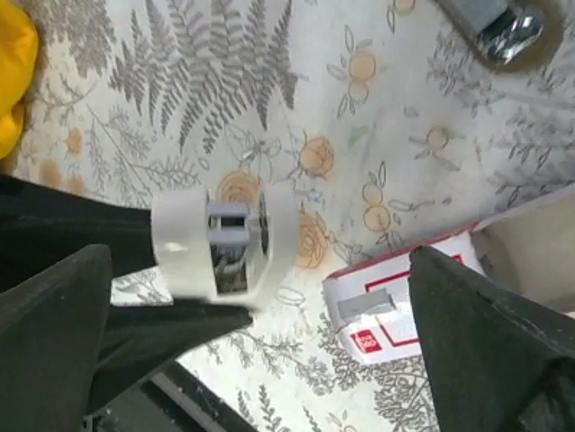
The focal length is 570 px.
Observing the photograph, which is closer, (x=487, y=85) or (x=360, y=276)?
(x=487, y=85)

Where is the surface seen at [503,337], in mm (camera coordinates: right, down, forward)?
(35, 20, 94)

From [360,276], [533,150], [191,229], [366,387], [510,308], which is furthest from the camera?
[366,387]

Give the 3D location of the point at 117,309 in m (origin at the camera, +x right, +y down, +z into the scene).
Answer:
(-0.053, 0.029, 0.177)

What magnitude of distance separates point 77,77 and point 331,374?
260 millimetres

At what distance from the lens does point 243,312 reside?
7.59 inches

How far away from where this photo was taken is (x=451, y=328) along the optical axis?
0.119 meters

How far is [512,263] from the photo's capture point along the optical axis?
0.198m

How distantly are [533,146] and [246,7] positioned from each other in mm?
146

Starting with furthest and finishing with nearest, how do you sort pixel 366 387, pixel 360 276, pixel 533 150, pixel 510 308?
pixel 366 387 → pixel 360 276 → pixel 533 150 → pixel 510 308

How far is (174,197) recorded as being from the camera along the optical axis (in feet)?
0.516

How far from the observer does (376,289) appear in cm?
21.5

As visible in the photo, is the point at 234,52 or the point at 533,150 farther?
the point at 234,52

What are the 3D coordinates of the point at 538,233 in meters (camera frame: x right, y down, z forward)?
(0.082, 0.006, 0.190)

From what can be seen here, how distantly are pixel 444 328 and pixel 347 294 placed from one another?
3.99 inches

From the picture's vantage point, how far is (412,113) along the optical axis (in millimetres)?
214

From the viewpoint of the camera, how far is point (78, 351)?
122 mm

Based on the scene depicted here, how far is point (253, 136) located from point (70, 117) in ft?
0.609

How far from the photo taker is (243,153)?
27.9 centimetres

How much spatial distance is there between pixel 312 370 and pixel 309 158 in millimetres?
101

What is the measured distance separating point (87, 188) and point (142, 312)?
0.776ft

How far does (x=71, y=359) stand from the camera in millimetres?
118

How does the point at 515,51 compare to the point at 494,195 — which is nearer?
the point at 515,51
